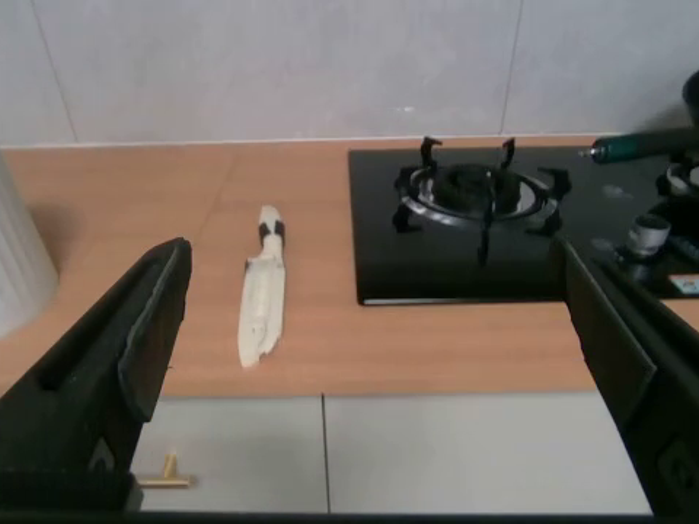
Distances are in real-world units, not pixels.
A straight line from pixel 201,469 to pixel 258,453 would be 7 cm long.
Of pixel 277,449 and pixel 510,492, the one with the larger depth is pixel 510,492.
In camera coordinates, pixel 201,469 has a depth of 49 cm.
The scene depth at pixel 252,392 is 41 cm.
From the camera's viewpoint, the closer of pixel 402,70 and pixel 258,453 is pixel 258,453.
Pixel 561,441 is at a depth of 49 cm.
